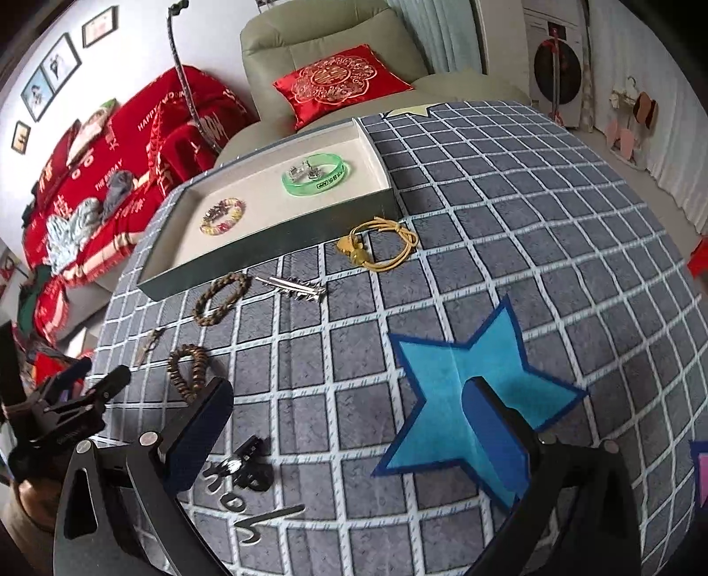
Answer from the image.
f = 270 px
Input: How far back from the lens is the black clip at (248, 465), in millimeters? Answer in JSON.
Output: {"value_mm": 134}
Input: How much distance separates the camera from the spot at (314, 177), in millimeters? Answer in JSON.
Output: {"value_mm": 287}
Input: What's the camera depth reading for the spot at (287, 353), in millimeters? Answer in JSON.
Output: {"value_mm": 185}
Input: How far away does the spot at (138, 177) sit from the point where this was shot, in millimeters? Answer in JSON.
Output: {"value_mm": 1106}
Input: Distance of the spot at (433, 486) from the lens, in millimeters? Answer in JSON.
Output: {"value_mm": 116}
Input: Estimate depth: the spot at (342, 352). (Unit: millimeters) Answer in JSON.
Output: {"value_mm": 175}
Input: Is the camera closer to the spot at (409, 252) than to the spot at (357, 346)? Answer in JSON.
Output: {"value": false}
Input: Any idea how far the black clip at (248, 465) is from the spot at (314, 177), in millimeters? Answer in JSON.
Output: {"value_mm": 286}
